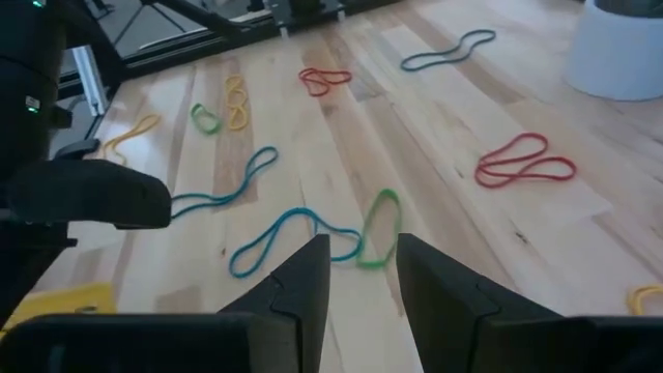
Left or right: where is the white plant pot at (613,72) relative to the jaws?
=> To line up with the white plant pot at (613,72), the gripper must shift right.
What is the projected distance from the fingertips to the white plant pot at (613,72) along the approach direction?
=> The axial distance from the jaws to the white plant pot at (613,72) is 23.5 centimetres.
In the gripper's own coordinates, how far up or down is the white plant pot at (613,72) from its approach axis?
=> For the arm to point straight at the white plant pot at (613,72), its up/down shift in the gripper frame is 4.8 centimetres up.
